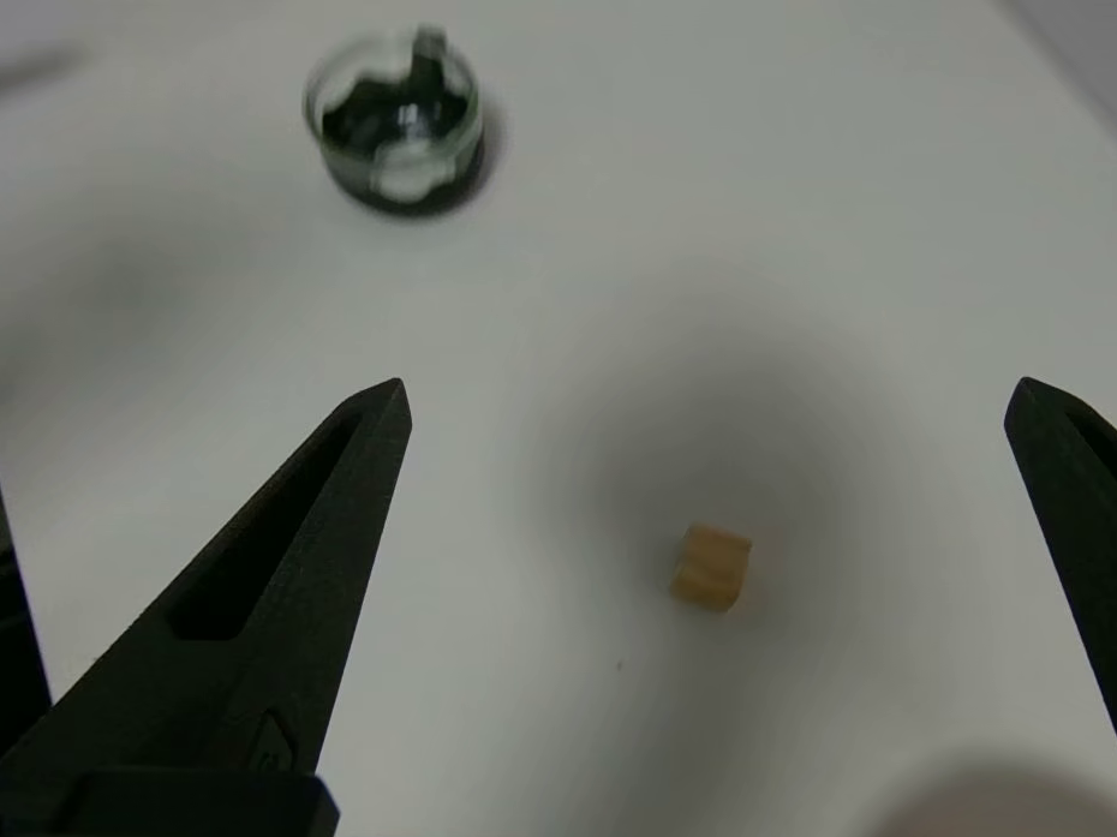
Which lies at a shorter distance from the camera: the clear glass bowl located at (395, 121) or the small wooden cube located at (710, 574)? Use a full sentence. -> Of the clear glass bowl located at (395, 121) and the small wooden cube located at (710, 574), the lower depth value goes to the small wooden cube.
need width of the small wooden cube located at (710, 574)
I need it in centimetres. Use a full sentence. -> To grasp the small wooden cube located at (710, 574), the gripper must open about 2.5cm.
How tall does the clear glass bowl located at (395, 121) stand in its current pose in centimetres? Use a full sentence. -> As it sits, the clear glass bowl located at (395, 121) is 4.9cm tall.
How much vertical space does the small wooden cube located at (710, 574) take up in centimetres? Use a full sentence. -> In this pose, the height of the small wooden cube located at (710, 574) is 2.7cm.
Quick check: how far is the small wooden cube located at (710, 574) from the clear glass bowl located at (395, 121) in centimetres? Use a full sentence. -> Going straight from the small wooden cube located at (710, 574) to the clear glass bowl located at (395, 121) covers 25.9cm.
